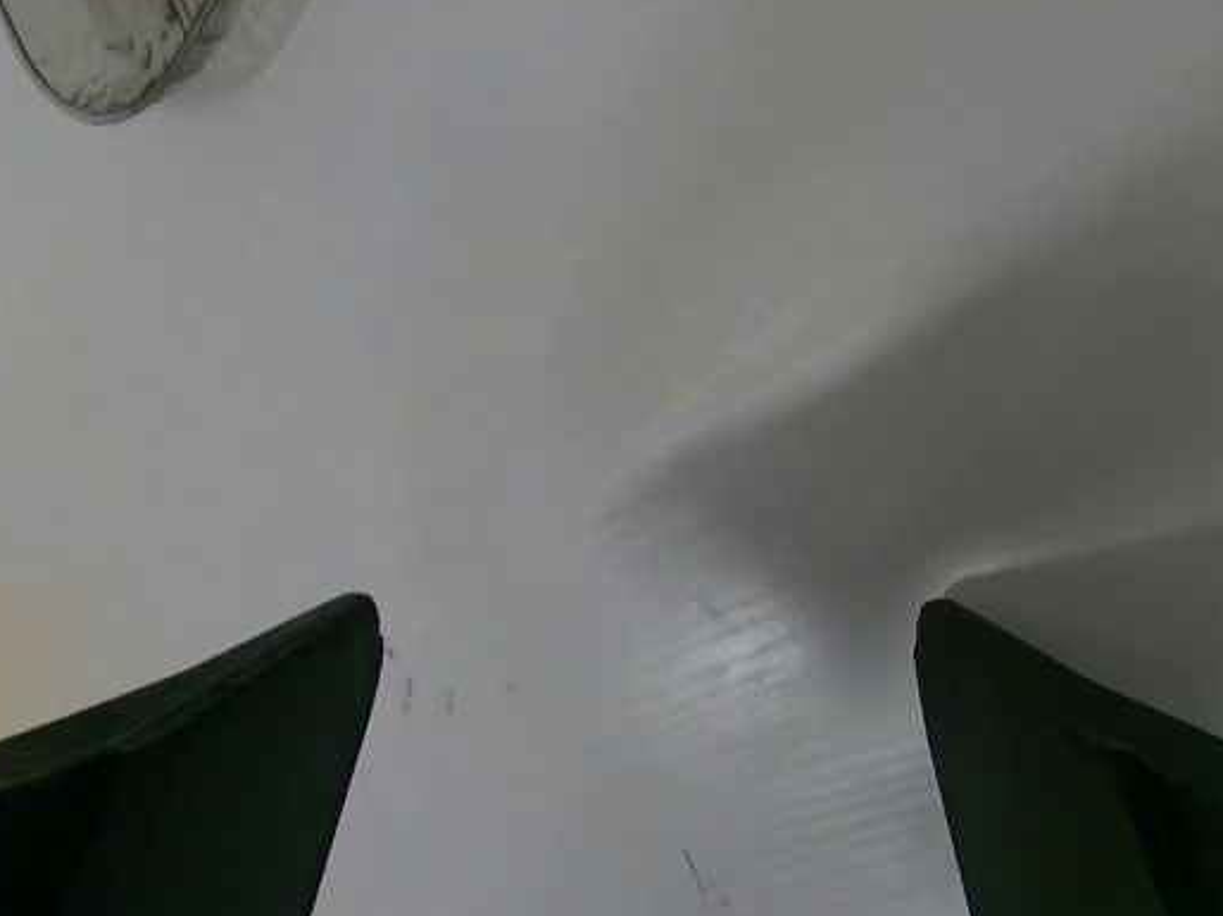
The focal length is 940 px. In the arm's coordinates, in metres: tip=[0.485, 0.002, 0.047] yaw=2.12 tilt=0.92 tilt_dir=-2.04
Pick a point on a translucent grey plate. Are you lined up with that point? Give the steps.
Translucent grey plate: at (117, 20)
Spot straight below the gripper: (732, 589)
Offset right in the picture ≈ -0.190 m
Offset up in the picture ≈ 0.135 m
Picture right, in the arm's axes = (cos(yaw), sin(yaw)) = (cos(2.12), sin(2.12)) = (-0.522, 0.853)
Picture up, in the arm's axes = (-sin(yaw), cos(yaw)) = (-0.853, -0.522)
Move = offset right × picture right + offset up × picture up = -0.190 × (-0.522, 0.853) + 0.135 × (-0.853, -0.522) = (-0.016, -0.233) m
New position = tip + move = (0.485, 0.002) + (-0.016, -0.233) = (0.469, -0.231) m
Length of the move = √((-0.016)² + (-0.233)²) = 0.234 m
Lined up (within 0.02 m)? 0.234 ≥ 0.02, so no
